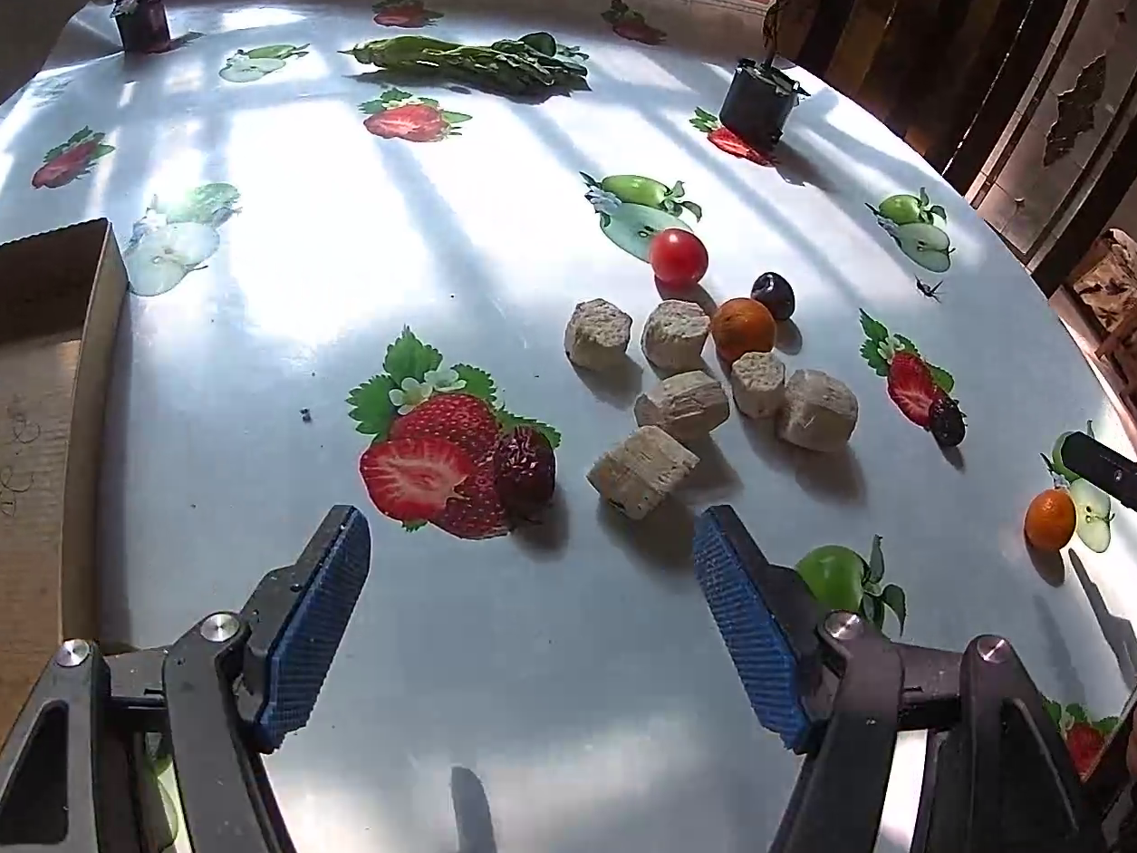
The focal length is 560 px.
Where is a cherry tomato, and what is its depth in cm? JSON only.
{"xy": [678, 257], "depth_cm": 25.2}
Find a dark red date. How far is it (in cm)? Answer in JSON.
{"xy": [526, 466], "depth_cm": 17.7}
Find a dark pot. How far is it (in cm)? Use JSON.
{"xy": [755, 101], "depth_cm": 38.3}
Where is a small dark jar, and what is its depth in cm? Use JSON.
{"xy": [141, 14], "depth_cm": 36.8}
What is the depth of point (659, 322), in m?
0.23
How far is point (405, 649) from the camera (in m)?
0.15
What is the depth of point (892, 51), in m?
0.94
